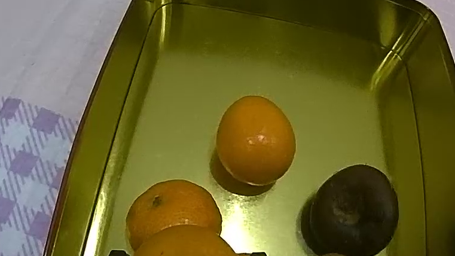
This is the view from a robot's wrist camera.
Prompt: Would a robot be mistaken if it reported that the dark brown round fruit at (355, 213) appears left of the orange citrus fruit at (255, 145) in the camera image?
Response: yes

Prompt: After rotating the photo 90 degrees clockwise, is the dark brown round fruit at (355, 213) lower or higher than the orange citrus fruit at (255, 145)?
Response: lower

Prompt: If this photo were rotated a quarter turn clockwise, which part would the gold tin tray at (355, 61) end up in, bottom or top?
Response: bottom

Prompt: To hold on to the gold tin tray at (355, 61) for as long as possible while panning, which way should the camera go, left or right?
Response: right

